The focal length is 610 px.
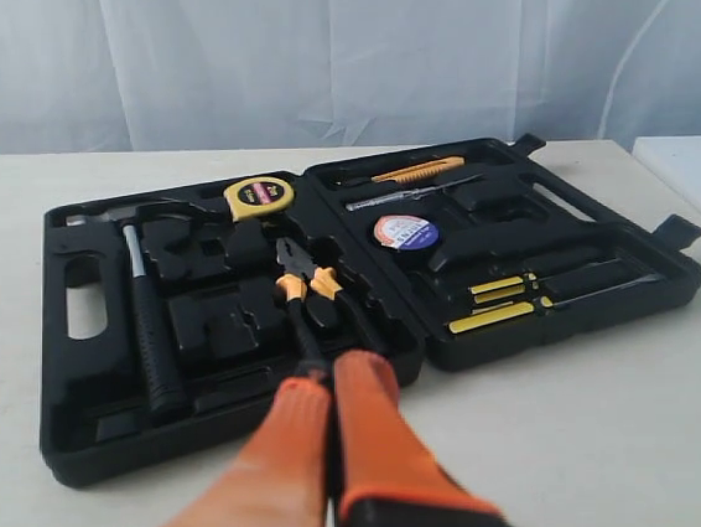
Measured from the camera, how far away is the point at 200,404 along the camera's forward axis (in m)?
0.322

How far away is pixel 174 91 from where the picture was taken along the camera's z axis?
70.2 cm

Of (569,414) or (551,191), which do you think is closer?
(569,414)

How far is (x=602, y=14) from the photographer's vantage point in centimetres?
68.0

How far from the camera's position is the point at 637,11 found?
68.0 cm

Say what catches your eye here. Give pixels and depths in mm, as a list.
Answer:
- hammer (145,321): 378 mm
- tape roll (403,231): 471 mm

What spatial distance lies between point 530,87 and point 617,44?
103 millimetres

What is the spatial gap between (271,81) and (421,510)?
2.242 feet

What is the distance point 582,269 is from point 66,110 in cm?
59.4

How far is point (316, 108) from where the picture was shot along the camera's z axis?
72.0cm

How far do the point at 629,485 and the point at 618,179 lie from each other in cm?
37.2

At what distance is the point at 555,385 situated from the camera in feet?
1.226

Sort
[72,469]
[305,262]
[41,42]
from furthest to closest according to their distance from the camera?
[41,42] → [305,262] → [72,469]

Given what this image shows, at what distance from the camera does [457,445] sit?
1.103 ft

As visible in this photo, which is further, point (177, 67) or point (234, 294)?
point (177, 67)

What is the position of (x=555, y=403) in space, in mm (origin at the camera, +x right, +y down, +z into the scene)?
(118, 81, 362)

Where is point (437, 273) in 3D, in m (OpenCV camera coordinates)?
(0.063, 0.007, 0.439)

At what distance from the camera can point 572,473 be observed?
1.060 ft
